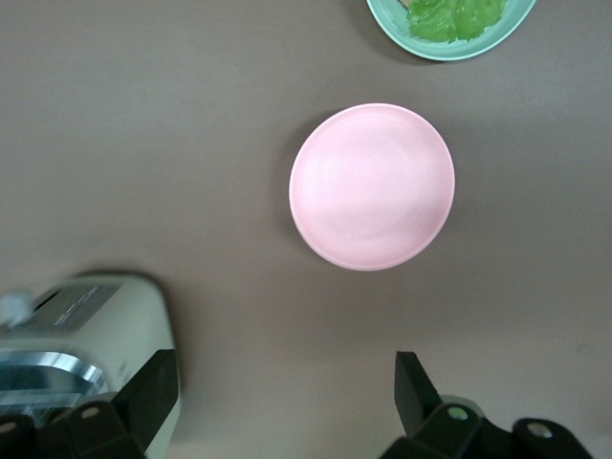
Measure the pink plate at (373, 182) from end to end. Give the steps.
Physical span ≈ 19.9 cm
Edges: (371, 104), (371, 270)
Span in the image = 270 − 104 = 166 px
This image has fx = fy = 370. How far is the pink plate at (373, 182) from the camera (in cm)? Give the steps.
Depth = focal length × physical span / span in the image = 370 × 19.9 / 166 = 44.4 cm
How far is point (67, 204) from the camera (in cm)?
44.9
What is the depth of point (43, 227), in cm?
45.6
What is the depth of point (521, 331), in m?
0.54
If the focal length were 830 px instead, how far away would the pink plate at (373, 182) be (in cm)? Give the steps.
Depth = focal length × physical span / span in the image = 830 × 19.9 / 166 = 99.5 cm
